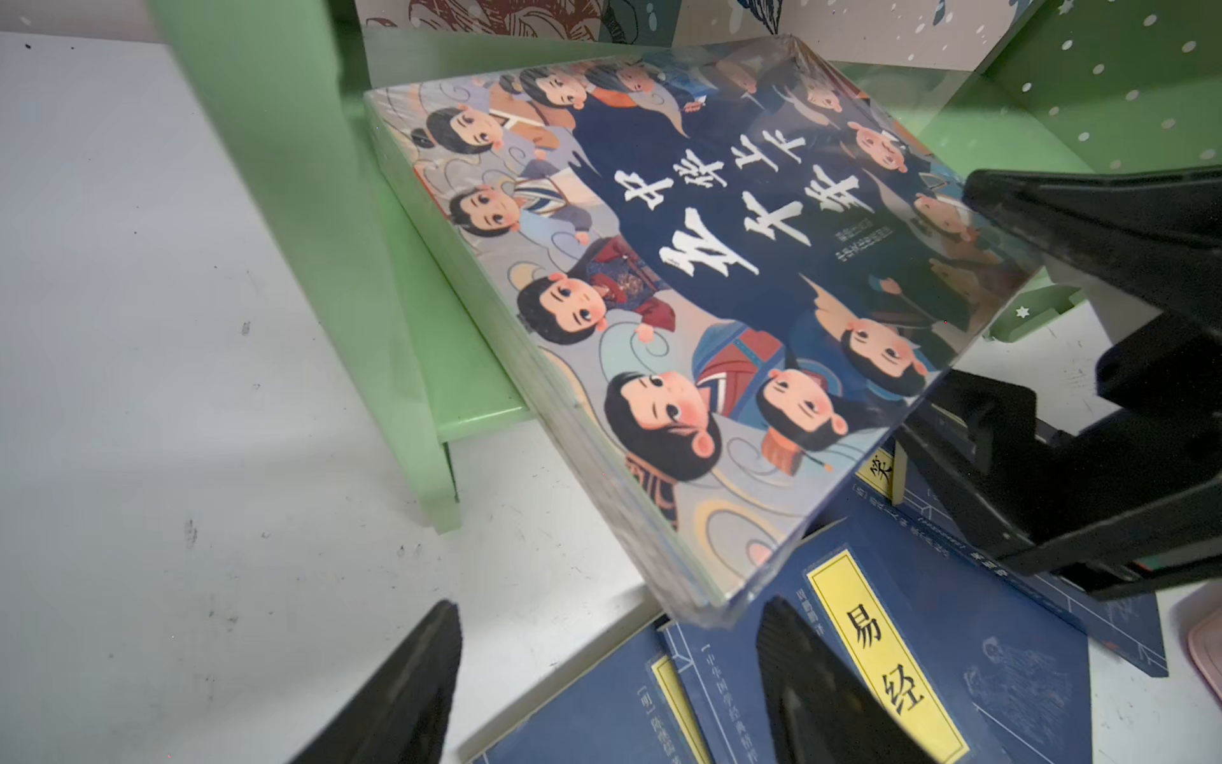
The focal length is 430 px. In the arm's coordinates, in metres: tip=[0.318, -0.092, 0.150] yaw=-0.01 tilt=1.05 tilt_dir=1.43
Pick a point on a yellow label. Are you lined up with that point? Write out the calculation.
Yellow label: at (888, 666)
Spot straight below the gripper: (540, 647)
Error right in the picture ≈ 0.171 m
Error up in the picture ≈ -0.009 m
Picture right, in the arm's axes = (cos(yaw), sin(yaw)) = (cos(-0.01), sin(-0.01)) = (1.000, -0.010)
Picture up, in the arm's axes = (-sin(yaw), cos(yaw)) = (0.010, 1.000)
Move = error right × picture right + error up × picture up = 0.171 × (1.000, -0.010) + (-0.009) × (0.010, 1.000) = (0.171, -0.011) m
Goal = tip + move = (0.318, -0.092) + (0.171, -0.011) = (0.489, -0.103) m
Length of the move = √(0.171² + (-0.011)²) = 0.171 m
Lined up (within 0.02 m)? 0.171 ≥ 0.02, so no
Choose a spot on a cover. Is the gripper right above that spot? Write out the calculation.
Cover: at (723, 266)
Spot straight below the gripper: (540, 647)
Error right in the picture ≈ 0.039 m
Error up in the picture ≈ 0.097 m
Picture right, in the arm's axes = (cos(yaw), sin(yaw)) = (cos(-0.01), sin(-0.01)) = (1.000, -0.010)
Picture up, in the arm's axes = (-sin(yaw), cos(yaw)) = (0.010, 1.000)
Move = error right × picture right + error up × picture up = 0.039 × (1.000, -0.010) + 0.097 × (0.010, 1.000) = (0.040, 0.097) m
Goal = tip + move = (0.318, -0.092) + (0.040, 0.097) = (0.358, 0.005) m
Length of the move = √(0.040² + 0.097²) = 0.105 m
Lined up (within 0.02 m)? 0.105 ≥ 0.02, so no
